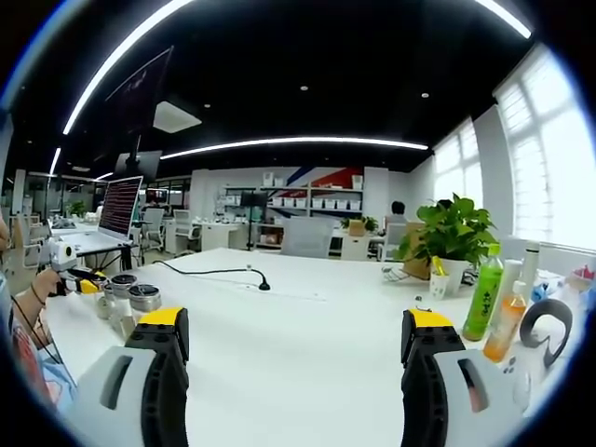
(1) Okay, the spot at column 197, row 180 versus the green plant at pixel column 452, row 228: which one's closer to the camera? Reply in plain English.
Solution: That's the green plant at pixel column 452, row 228.
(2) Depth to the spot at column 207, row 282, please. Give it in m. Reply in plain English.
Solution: I'd say 0.59 metres.
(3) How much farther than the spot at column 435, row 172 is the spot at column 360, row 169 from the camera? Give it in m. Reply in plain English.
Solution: That's about 1.80 metres.
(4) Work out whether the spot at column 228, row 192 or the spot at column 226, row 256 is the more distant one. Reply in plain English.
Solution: That would be the spot at column 228, row 192.
